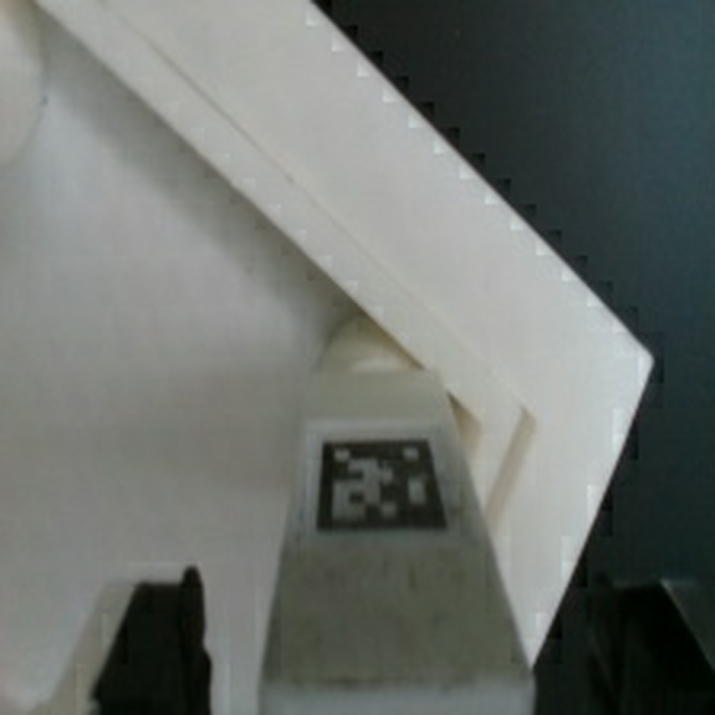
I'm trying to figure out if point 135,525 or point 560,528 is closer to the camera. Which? point 560,528
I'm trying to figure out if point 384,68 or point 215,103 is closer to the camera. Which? point 215,103
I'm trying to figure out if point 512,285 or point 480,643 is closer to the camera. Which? point 480,643
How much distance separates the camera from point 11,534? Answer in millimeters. 147
